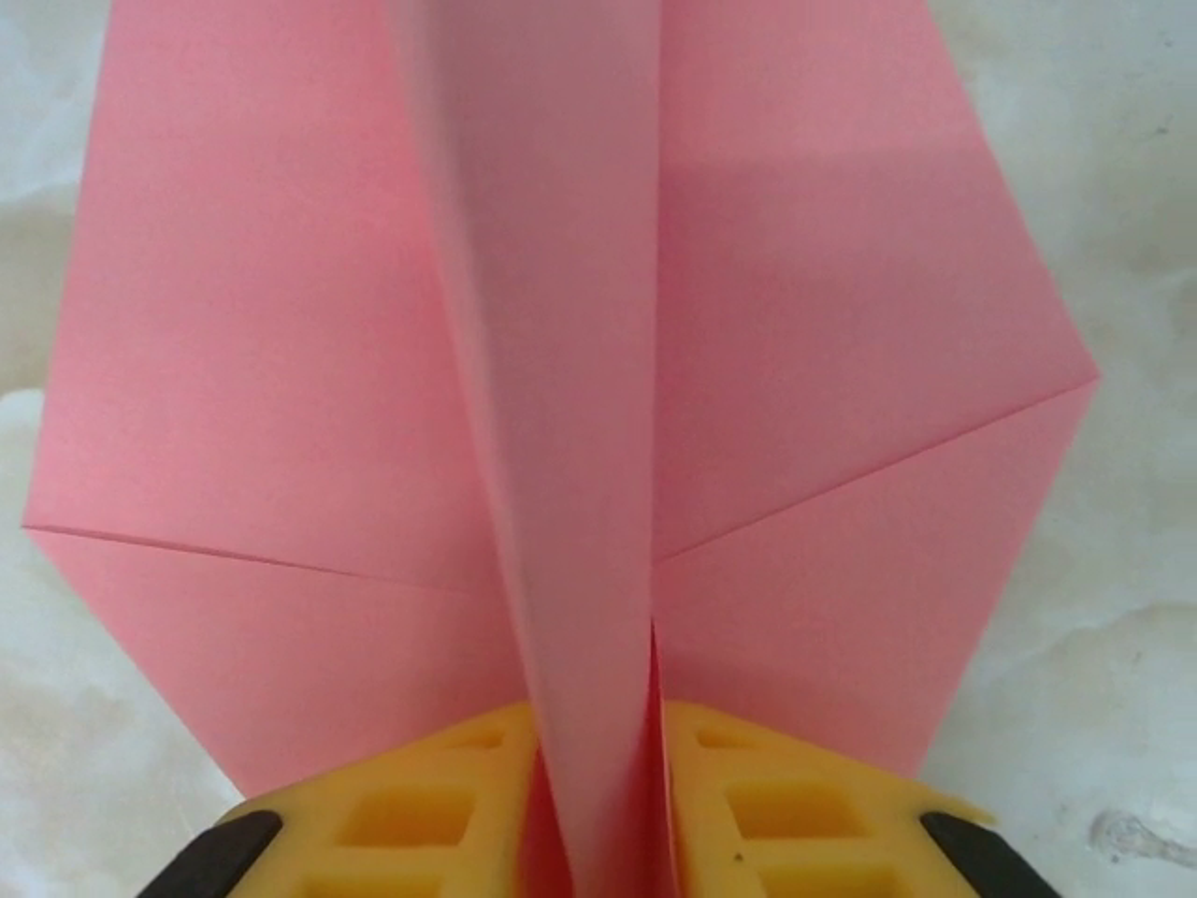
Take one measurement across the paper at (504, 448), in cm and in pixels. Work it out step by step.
True size ≈ 12.9 cm
Edge pixels: (40, 448), (1063, 448)
Size in the image = 1063 − 40 = 1023 px
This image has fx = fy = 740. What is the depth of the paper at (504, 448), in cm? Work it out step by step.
Distance from the camera = focal length × true size ÷ size in the image = 740 × 12.9 ÷ 1023 = 9.3 cm
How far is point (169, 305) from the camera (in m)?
0.09
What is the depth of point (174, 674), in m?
0.10
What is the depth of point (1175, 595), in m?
0.09
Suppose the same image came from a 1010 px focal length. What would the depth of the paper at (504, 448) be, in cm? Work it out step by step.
Distance from the camera = focal length × true size ÷ size in the image = 1010 × 12.9 ÷ 1023 = 12.7 cm
